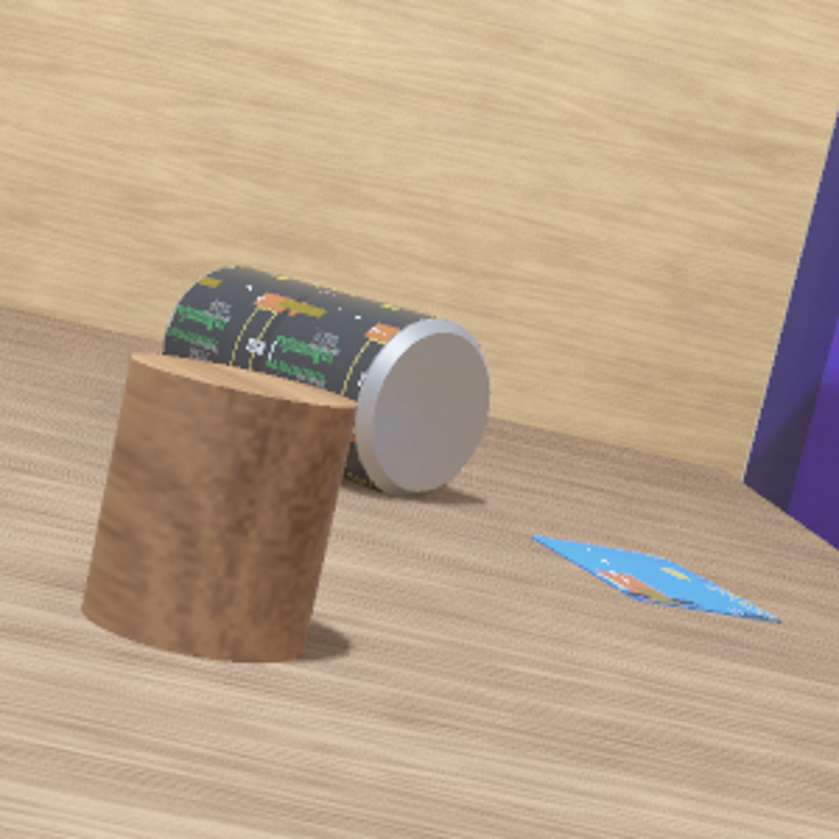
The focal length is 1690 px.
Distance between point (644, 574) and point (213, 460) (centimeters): 26
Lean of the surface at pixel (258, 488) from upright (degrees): 0
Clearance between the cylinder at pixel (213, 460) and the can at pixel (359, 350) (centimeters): 21
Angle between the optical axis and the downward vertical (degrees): 85
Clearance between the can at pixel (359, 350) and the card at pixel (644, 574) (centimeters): 4
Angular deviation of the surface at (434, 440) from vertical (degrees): 0
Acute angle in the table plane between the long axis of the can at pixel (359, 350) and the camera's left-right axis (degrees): 45
